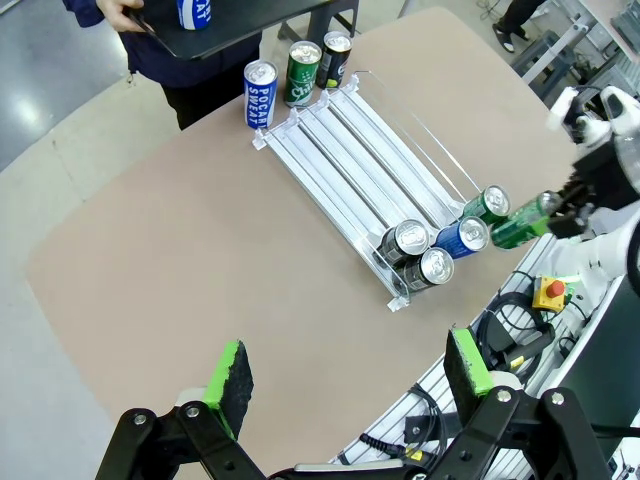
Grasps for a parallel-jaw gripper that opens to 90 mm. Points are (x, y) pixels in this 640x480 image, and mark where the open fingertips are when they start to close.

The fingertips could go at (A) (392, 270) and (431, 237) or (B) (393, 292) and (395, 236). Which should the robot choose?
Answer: A

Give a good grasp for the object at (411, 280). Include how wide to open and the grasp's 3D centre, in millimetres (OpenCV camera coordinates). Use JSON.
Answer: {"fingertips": [[436, 297], [438, 244]], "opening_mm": 80, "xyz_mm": [175, 40, 515]}

